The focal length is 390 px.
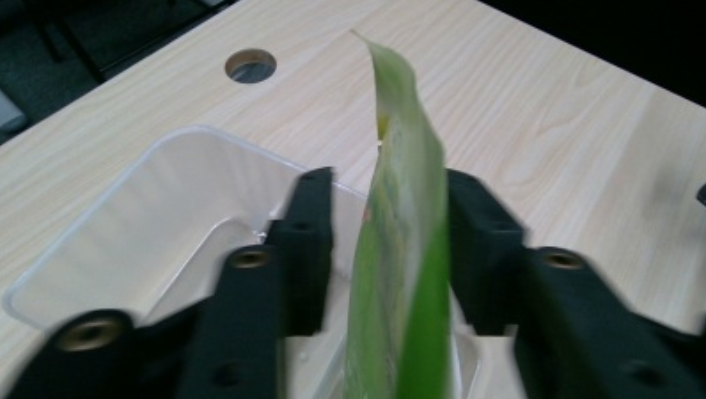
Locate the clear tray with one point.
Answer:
(117, 227)

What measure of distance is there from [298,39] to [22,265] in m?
0.30

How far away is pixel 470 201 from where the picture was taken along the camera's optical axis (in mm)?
93

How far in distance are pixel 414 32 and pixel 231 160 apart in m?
0.27

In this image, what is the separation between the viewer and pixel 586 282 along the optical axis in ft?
0.22

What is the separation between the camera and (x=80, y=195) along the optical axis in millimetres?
299

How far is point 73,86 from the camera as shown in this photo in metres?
1.19

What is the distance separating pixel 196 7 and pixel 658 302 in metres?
1.58

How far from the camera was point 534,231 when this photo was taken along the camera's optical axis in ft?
0.98

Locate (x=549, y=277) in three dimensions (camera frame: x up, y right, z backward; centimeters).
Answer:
(-1.4, 3.6, -6.9)

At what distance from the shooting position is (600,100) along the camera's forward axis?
0.37m

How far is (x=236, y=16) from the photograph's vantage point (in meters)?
0.42

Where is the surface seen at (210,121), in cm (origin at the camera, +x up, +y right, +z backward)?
(6.9, -12.5, -34.1)

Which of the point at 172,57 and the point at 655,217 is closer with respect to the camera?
the point at 655,217

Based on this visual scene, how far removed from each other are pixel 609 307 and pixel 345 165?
268 mm

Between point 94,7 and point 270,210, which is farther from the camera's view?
point 94,7

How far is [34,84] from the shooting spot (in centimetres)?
119.2

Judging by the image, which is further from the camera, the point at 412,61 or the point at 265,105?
the point at 412,61
